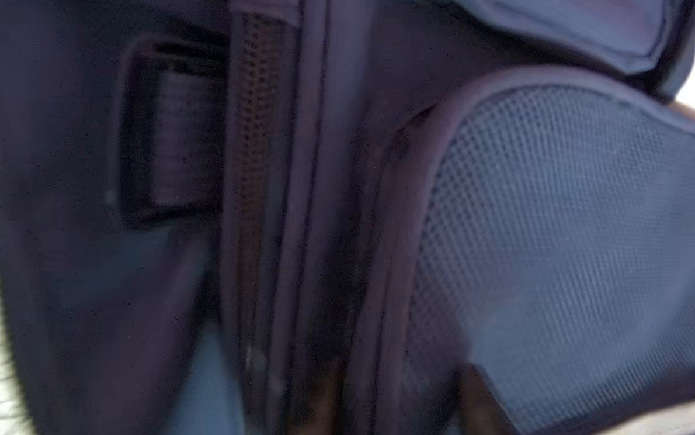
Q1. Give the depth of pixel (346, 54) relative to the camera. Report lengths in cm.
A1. 7.1 centimeters, roughly.

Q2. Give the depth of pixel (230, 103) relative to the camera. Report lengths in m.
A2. That's 0.081 meters.

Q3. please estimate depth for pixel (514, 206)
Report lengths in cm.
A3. About 8.3 centimeters from the camera.

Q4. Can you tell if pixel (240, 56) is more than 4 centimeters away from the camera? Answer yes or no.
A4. Yes.

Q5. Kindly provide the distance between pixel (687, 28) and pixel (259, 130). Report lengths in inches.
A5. I'd say 5.3 inches.

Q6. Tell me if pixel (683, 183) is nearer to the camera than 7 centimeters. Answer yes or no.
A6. No.

